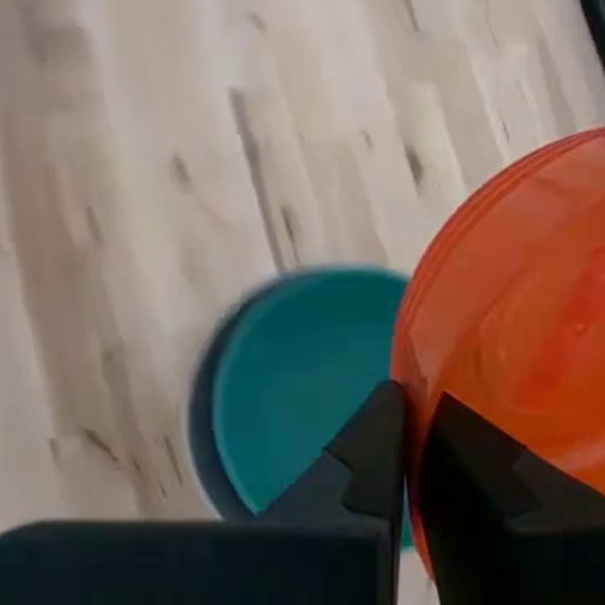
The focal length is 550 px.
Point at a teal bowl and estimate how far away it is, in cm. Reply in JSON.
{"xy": [301, 368], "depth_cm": 30.8}
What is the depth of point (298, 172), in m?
0.432
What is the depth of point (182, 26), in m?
0.430
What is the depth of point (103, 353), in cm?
37.5
